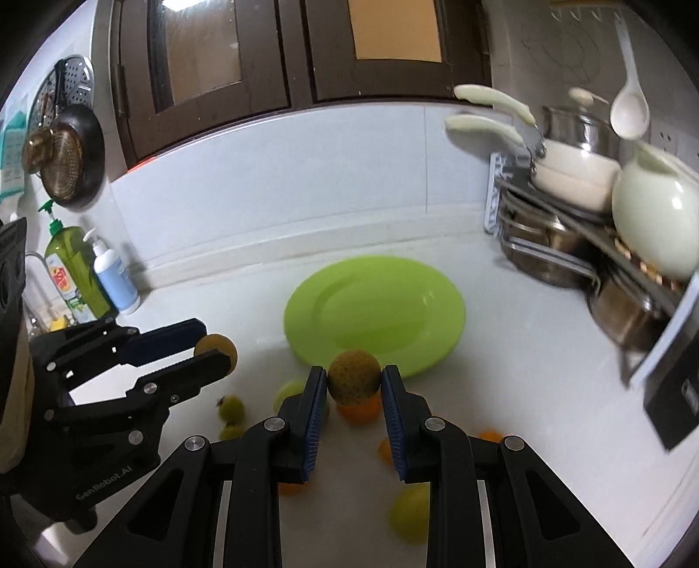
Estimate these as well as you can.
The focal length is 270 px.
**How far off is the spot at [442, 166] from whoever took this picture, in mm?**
415

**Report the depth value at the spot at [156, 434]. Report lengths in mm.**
77

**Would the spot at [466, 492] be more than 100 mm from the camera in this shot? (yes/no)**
No.

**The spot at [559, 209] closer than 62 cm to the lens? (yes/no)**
Yes.

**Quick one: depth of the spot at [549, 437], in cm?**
18.1

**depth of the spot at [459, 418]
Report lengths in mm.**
220

